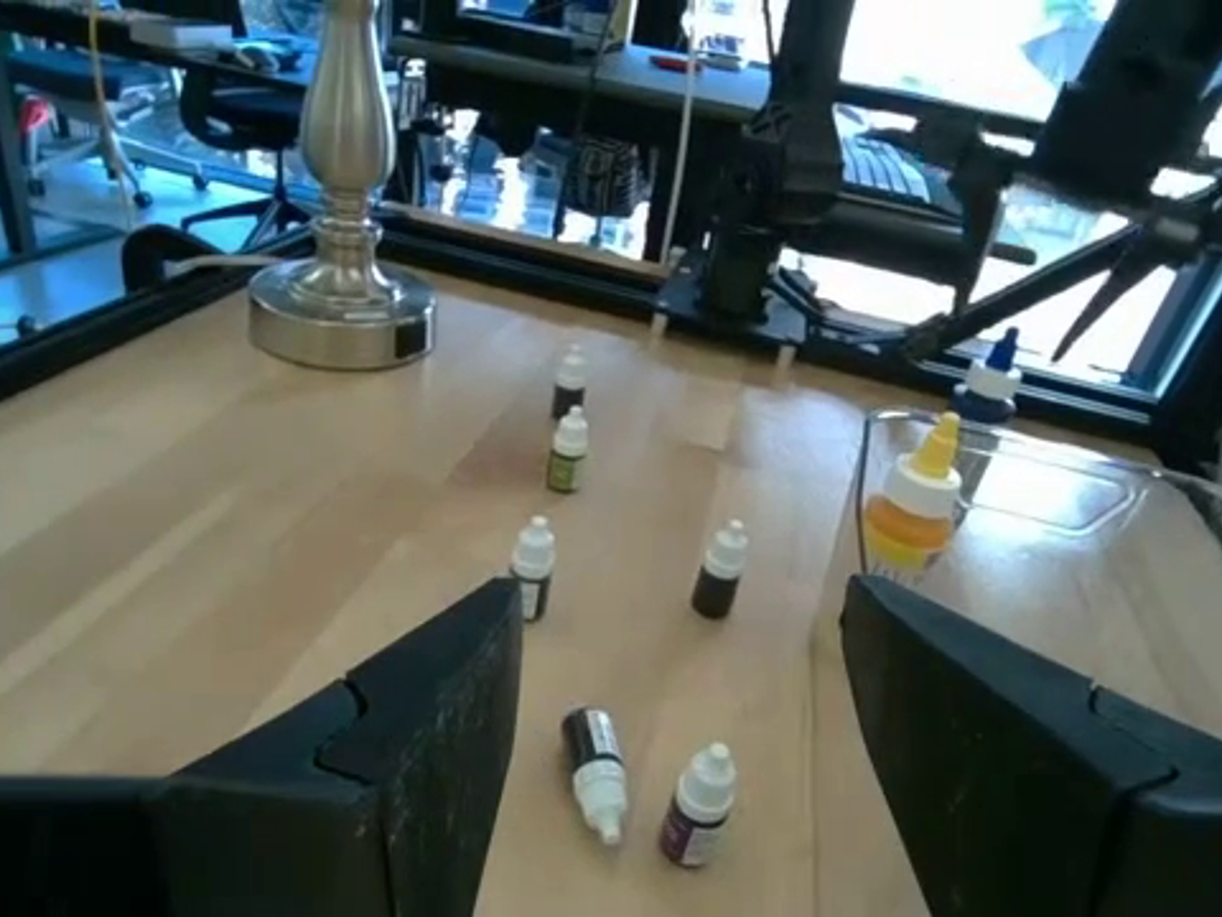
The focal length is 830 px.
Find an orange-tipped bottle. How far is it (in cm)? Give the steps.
Pixel: (902, 523)
Edges: (883, 479), (954, 515)
Apparent span = sqrt((954 - 883)^2 + (515 - 479)^2) = 80 px
Physical span: about 3.0 cm
Depth = focal length * physical span / apparent span = 830 * 3.0 / 80 = 31.1 cm
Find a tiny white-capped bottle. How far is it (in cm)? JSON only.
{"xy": [535, 543], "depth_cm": 34.8}
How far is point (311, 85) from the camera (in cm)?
49.2
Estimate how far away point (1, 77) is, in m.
3.011
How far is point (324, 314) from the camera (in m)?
0.535
